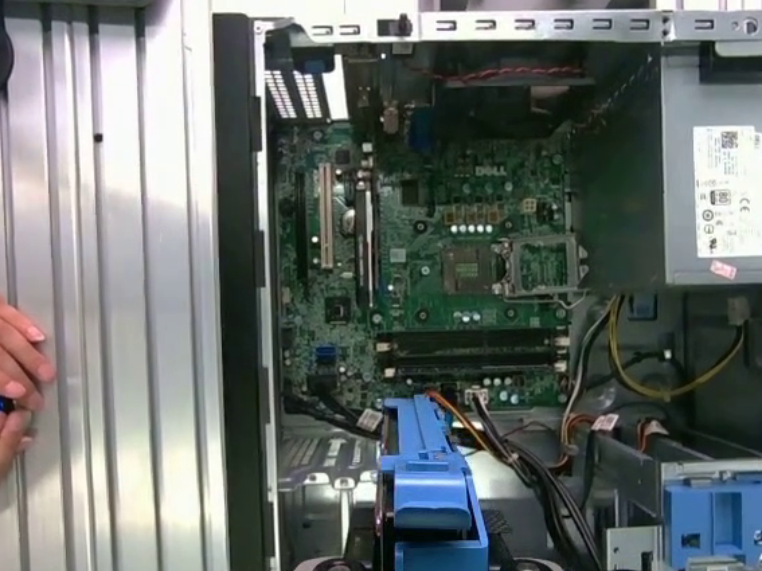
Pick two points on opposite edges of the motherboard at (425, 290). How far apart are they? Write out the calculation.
Real size ~ 19.9 cm
Endpoints: (425, 386), (427, 153)
Size in pixels = sqrt((427 - 425)**2 + (386 - 153)**2) = 233 px
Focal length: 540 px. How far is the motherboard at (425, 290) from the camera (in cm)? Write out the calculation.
Depth = focal length * real size / size in pixels = 540 * 19.9 / 233 = 46.1 cm
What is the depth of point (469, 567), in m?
0.120
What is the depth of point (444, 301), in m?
0.455
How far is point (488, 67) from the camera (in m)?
0.313
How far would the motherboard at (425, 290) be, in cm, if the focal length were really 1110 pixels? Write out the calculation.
Depth = focal length * real size / size in pixels = 1110 * 19.9 / 233 = 94.8 cm
